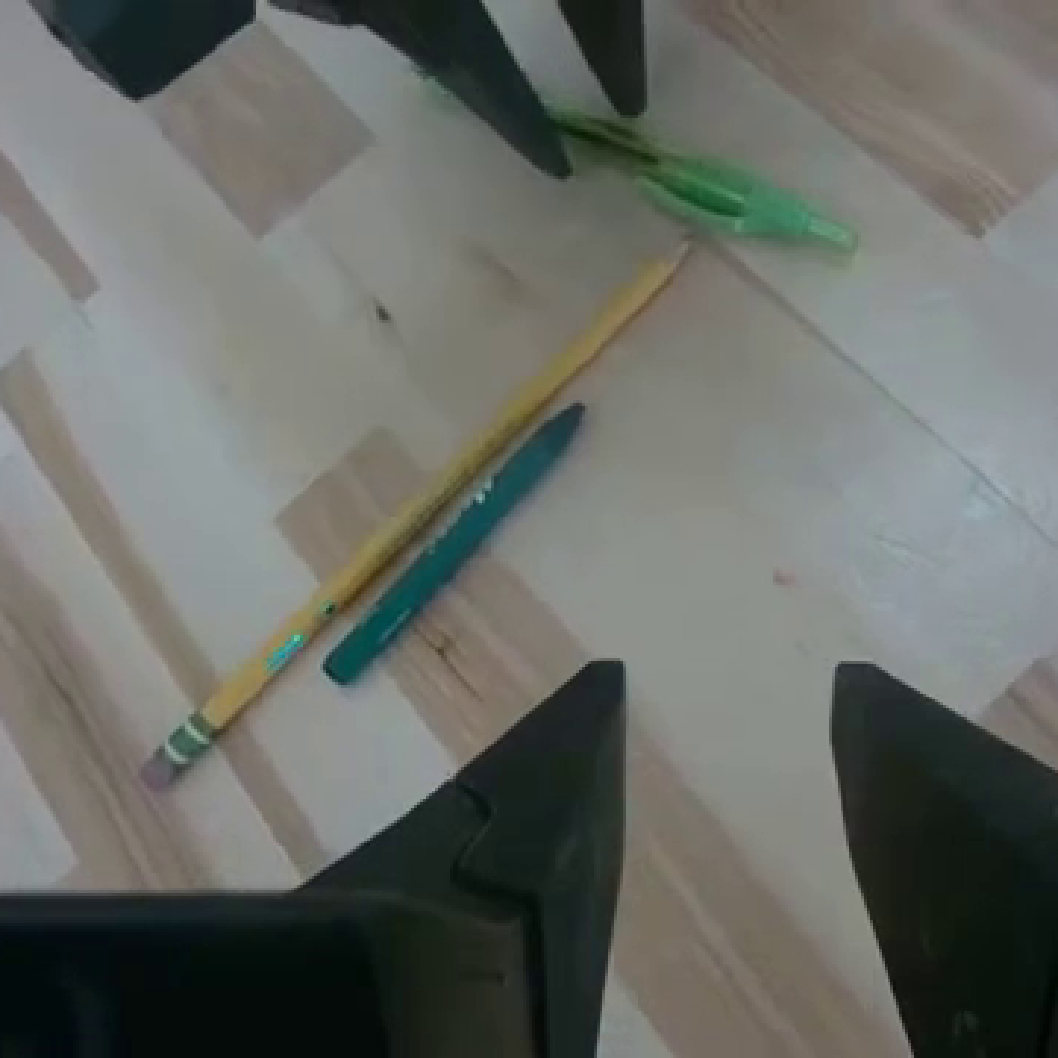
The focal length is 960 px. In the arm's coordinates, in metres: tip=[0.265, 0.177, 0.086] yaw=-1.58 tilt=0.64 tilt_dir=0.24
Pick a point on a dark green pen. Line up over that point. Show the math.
Dark green pen: at (504, 489)
Spot straight below the gripper: (776, 742)
Gap right in the image ≈ -0.064 m
Gap up in the image ≈ 0.060 m
Image right, in the arm's axes = (cos(yaw), sin(yaw)) = (cos(-1.58), sin(-1.58)) = (-0.009, -1.000)
Image up, in the arm's axes = (-sin(yaw), cos(yaw)) = (1.000, -0.009)
Move = gap right × image right + gap up × image up = -0.064 × (-0.009, -1.000) + 0.060 × (1.000, -0.009) = (0.061, 0.063) m
Goal = tip + move = (0.265, 0.177) + (0.061, 0.063) = (0.326, 0.240) m
Distance to move = √(0.061² + 0.063²) = 0.088 m
Already lined up (within 0.02 m)? 0.088 ≥ 0.02, so no
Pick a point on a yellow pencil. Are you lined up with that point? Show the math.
Yellow pencil: at (189, 739)
Spot straight below the gripper: (776, 742)
Gap right in the image ≈ -0.143 m
Gap up in the image ≈ 0.001 m
Image right, in the arm's axes = (cos(yaw), sin(yaw)) = (cos(-1.58), sin(-1.58)) = (-0.009, -1.000)
Image up, in the arm's axes = (-sin(yaw), cos(yaw)) = (1.000, -0.009)
Move = gap right × image right + gap up × image up = -0.143 × (-0.009, -1.000) + 0.001 × (1.000, -0.009) = (0.002, 0.143) m
Goal = tip + move = (0.265, 0.177) + (0.002, 0.143) = (0.267, 0.320) m
Distance to move = √(0.002² + 0.143²) = 0.143 m
Lined up (within 0.02 m)? 0.143 ≥ 0.02, so no
